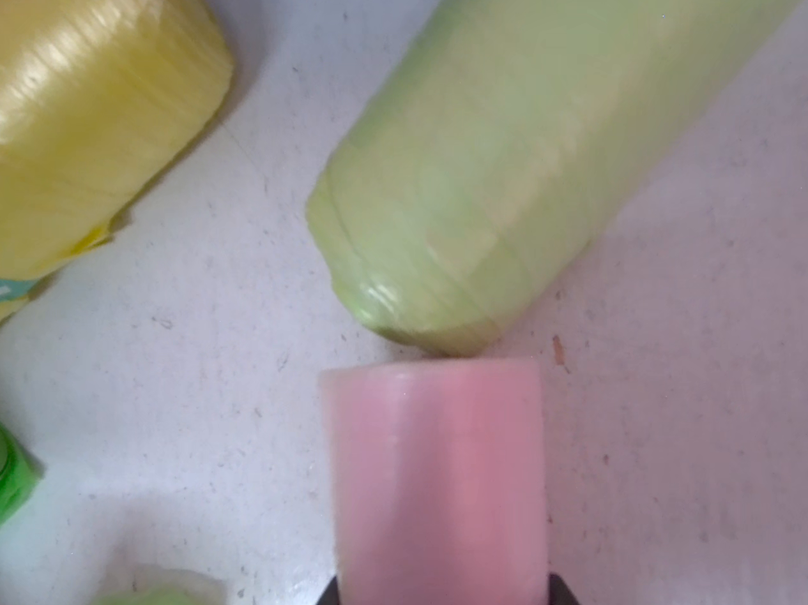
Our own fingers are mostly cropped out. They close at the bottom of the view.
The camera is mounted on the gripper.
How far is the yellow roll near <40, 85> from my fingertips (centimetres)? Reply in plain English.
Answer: The yellow roll near <40, 85> is located 14.2 centimetres from the end effector's fingertips.
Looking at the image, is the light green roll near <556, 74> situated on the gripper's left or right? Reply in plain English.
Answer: Relative to the gripper, the light green roll near <556, 74> is on the right.
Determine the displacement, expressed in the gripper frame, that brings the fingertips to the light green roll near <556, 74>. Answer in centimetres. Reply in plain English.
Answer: In the end effector's own frame, reaching the light green roll near <556, 74> takes a move of 1.9 centimetres right, 9.5 centimetres up and 2.4 centimetres forward.
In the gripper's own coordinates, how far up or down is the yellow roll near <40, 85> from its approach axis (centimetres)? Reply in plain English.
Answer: The up/down offset of the yellow roll near <40, 85> from the tool axis, in the gripper frame, is 9.6 centimetres up.
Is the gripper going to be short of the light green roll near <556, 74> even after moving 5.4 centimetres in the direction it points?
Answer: No.
